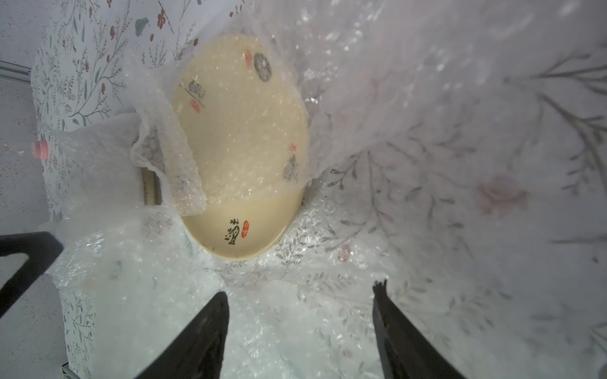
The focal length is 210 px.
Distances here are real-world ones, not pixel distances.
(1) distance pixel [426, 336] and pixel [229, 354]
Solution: 17.6 cm
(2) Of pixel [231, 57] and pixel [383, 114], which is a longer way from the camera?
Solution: Pixel [231, 57]
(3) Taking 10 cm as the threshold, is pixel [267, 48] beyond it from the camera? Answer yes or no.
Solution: Yes
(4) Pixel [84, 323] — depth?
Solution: 43.4 cm
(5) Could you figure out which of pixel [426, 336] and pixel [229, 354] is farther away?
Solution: Pixel [229, 354]
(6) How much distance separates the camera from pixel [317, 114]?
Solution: 13.7 cm
